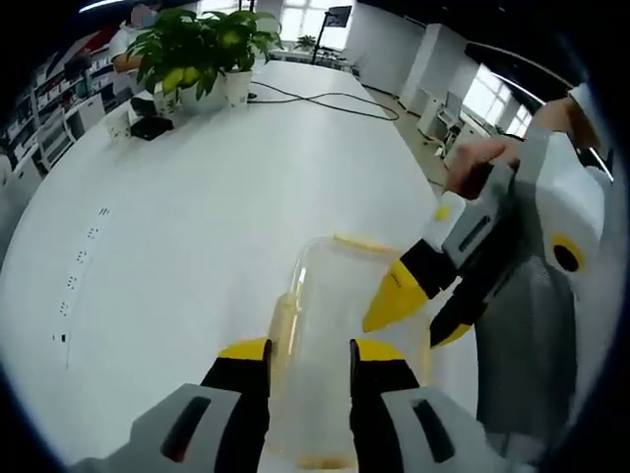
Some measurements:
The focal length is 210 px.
Input: I want the one farther from the camera, the long white tabletop near (217, 197) or the white counter near (177, 236).
Output: The long white tabletop.
Input: Which one is more in the foreground, the point at (293, 365) or the point at (259, 78)?
Output: That's the point at (293, 365).
Input: Pick the farther one: the point at (327, 229) or the point at (429, 152).
Output: I think the point at (429, 152).
